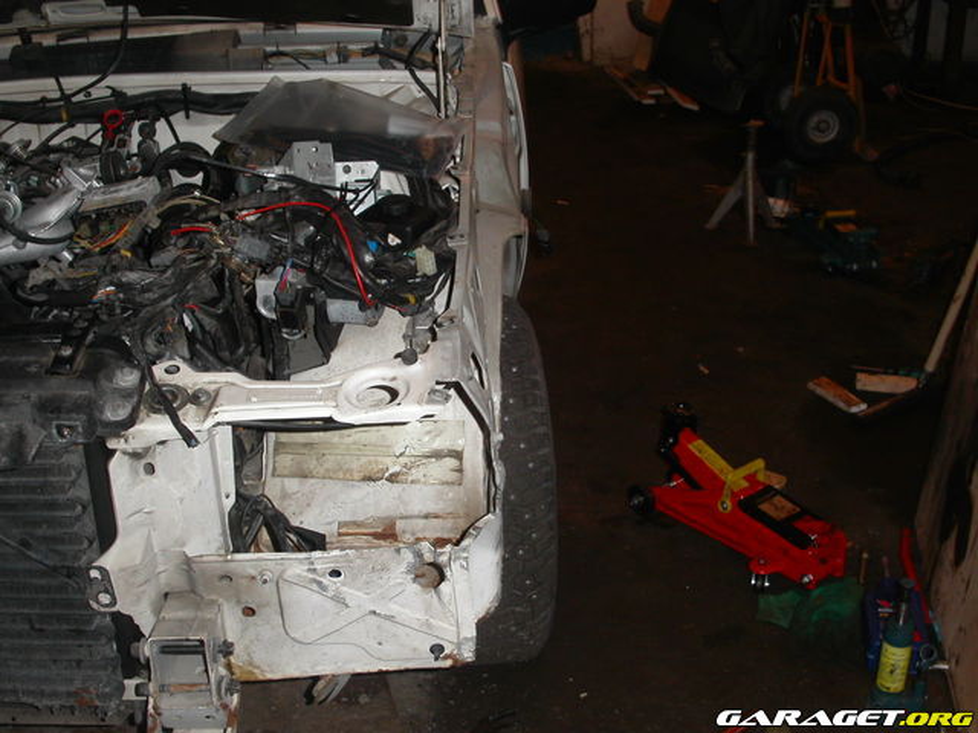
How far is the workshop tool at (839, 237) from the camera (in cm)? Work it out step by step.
Opposite edges: (807, 207), (869, 274)
Physical size across the line of sight: about 27.2 cm
Apparent size = sqrt((869 - 807)^2 + (274 - 207)^2) = 91 px
Focal length: about 1270 px
Distance = focal length * physical size / apparent size = 1270 * 27.2 / 91 = 379.6 cm
